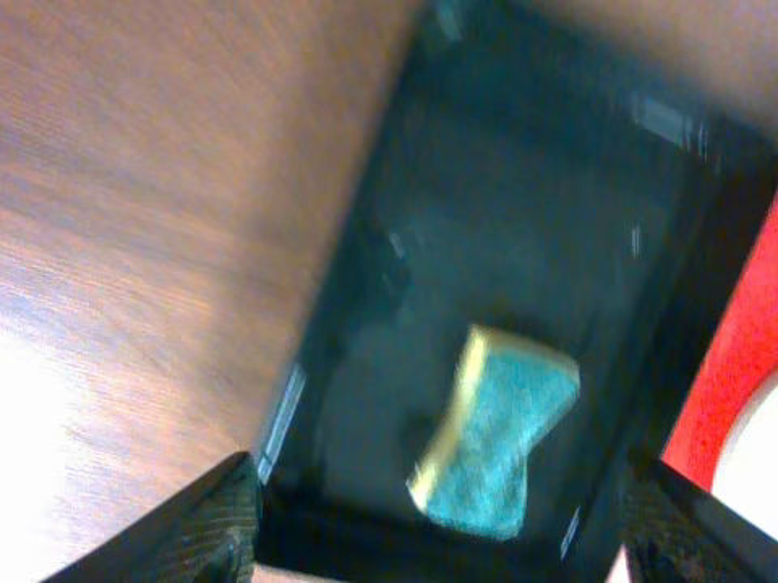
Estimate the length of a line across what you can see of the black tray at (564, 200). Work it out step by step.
Real size ≈ 18.6 cm
Edge pixels: (333, 263), (684, 397)
Size in pixels = √((684 − 333)² + (397 − 263)²) = 376 px
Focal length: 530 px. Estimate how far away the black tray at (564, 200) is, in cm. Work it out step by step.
Depth = focal length × real size ÷ size in pixels = 530 × 18.6 ÷ 376 = 26.2 cm
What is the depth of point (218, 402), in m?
0.257
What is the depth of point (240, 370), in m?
0.257
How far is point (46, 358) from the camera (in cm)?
24.1
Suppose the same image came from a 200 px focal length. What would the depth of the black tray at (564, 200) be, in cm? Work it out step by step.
Depth = focal length × real size ÷ size in pixels = 200 × 18.6 ÷ 376 = 9.9 cm
